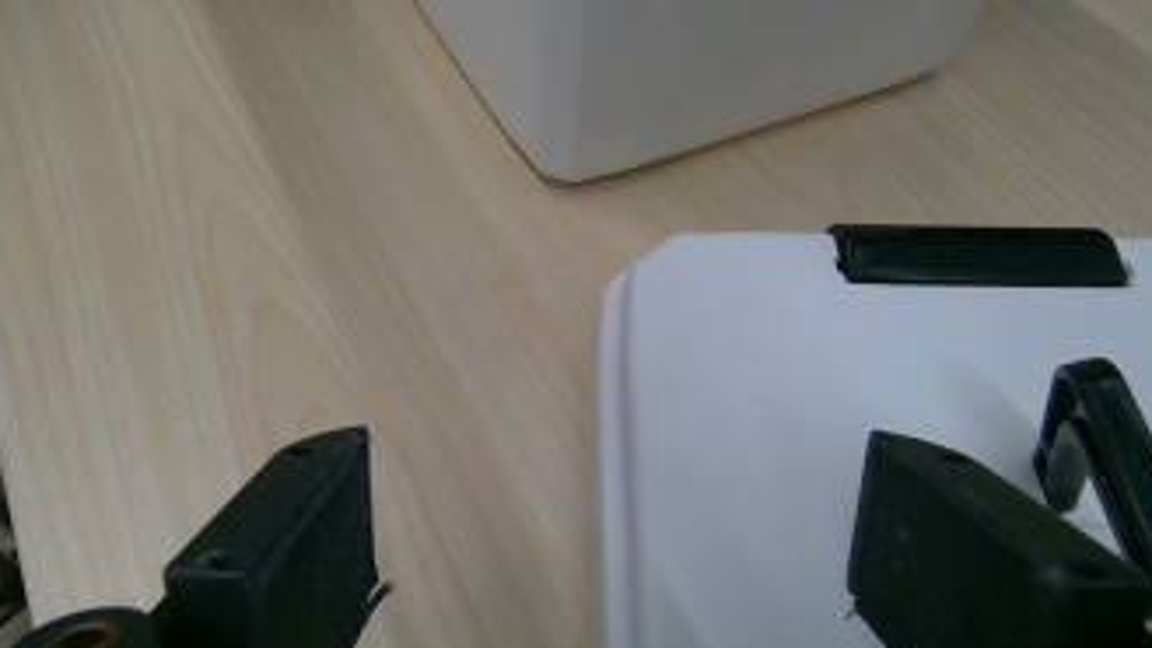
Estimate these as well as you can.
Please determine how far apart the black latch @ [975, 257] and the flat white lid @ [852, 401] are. Approximately 5 centimetres.
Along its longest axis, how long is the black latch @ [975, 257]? Approximately 7 centimetres.
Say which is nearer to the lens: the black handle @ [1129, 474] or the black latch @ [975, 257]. The black handle.
